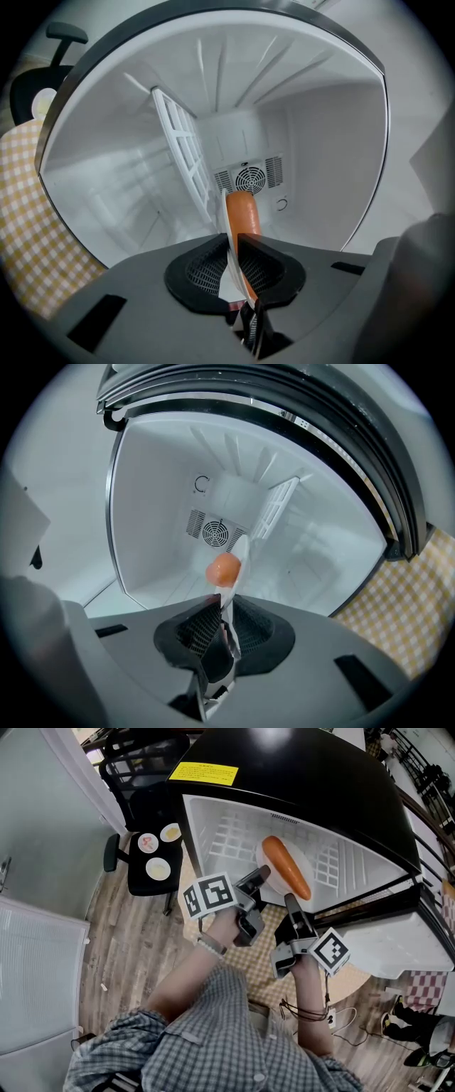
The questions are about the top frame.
I want to know how far the fan vent at <249, 176> is from the camera. Use mm. Roughly is fine. Format: JSON -> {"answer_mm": 263}
is the carrot at <241, 213> further away than 200 mm from cam
Format: JSON -> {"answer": false}
Is the spot at <184, 200> or is the spot at <148, 203> the farther one from the camera? Format: JSON -> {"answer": "spot at <184, 200>"}
What is the distance between the camera and the spot at <270, 190> (mm)? Roughly is fine. Format: JSON -> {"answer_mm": 299}
